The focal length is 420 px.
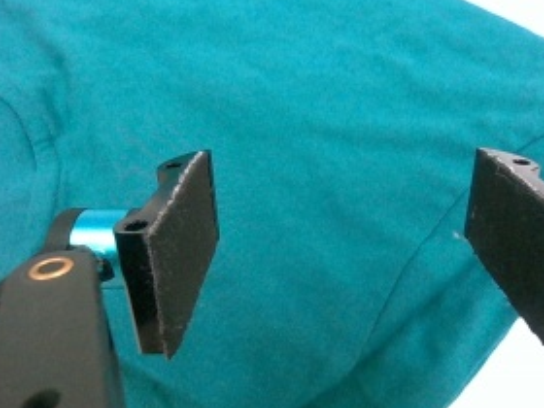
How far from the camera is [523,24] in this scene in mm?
184

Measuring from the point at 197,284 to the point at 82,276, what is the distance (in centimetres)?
3.1

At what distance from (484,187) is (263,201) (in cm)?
8.2

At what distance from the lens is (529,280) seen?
0.270ft

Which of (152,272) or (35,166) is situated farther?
(35,166)

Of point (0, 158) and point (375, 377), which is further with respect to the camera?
point (0, 158)

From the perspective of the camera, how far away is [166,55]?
210mm

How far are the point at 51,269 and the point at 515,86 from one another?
0.17 m

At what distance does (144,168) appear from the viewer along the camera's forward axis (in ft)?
0.58

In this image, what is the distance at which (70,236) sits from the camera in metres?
0.09

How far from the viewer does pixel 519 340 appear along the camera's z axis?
0.12m

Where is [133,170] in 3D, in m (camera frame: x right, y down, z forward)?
(-0.056, -0.014, 0.177)

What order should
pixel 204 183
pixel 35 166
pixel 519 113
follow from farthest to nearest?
pixel 35 166, pixel 519 113, pixel 204 183

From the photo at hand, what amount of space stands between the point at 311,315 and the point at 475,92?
0.371 ft

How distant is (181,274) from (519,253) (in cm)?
7.2

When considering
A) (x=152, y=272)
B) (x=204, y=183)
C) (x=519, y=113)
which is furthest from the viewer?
(x=519, y=113)

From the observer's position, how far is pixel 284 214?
15.6 cm

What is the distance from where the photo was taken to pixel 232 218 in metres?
0.16

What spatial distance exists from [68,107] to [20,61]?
5.1 cm

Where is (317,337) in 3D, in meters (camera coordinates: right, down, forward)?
(0.015, 0.042, 0.132)

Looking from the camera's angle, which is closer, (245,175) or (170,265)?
(170,265)

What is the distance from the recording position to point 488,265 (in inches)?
3.87

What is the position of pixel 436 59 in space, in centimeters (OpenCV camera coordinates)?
(7.2, -6.4, 18.0)
